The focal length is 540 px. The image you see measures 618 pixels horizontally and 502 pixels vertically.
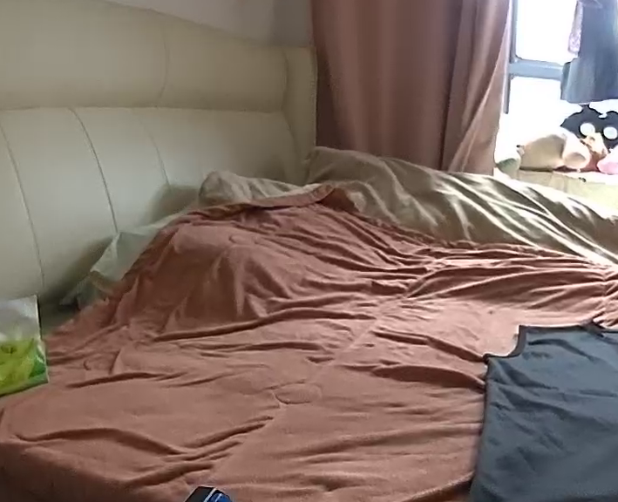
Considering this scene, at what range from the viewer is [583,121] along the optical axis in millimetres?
2080

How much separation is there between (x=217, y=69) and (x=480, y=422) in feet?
4.165

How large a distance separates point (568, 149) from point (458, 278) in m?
1.067

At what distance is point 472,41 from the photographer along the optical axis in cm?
164.8

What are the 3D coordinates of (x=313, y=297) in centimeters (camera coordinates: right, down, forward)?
(0.7, 7.9, 91.2)

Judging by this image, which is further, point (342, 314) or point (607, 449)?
point (342, 314)

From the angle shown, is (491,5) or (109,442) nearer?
(109,442)

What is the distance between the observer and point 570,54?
185.6 cm

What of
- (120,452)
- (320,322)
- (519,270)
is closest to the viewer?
(120,452)

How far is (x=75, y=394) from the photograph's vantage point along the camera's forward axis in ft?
1.916

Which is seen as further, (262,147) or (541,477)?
(262,147)

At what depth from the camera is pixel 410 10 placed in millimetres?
1720

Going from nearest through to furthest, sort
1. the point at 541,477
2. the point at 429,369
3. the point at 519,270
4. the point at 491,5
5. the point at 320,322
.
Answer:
the point at 541,477, the point at 429,369, the point at 320,322, the point at 519,270, the point at 491,5

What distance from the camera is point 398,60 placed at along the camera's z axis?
5.809 ft

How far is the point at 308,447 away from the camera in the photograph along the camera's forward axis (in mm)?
478

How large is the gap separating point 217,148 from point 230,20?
46.7cm

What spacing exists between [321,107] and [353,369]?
1.426 m

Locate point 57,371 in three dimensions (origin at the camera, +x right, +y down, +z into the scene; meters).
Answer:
(-0.347, 0.143, 0.648)

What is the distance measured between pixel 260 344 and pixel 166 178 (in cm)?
60.4

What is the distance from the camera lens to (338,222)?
1257 mm

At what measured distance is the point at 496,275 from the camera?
3.373ft

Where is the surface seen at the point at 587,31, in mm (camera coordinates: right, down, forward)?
(1023, -914, 1776)

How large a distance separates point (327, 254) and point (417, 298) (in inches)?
9.40
